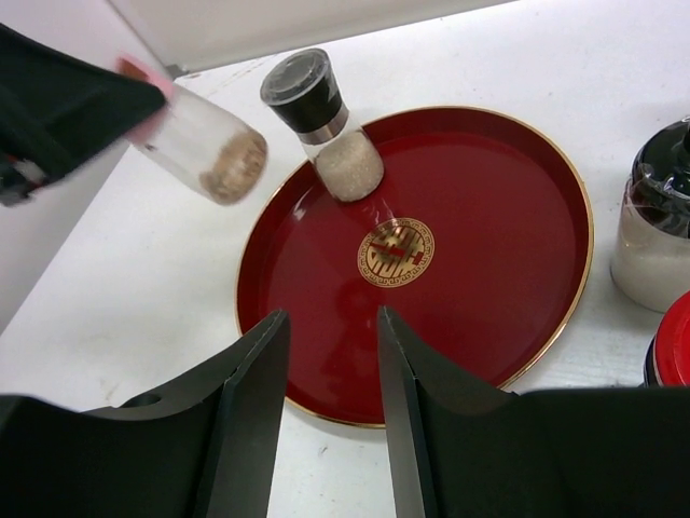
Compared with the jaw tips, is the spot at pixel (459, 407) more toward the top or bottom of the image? bottom
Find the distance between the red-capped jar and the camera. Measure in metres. 0.14 meters
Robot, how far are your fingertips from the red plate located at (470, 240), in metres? 0.23 meters
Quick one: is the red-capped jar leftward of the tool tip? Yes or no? no
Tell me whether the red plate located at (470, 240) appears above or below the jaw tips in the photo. above
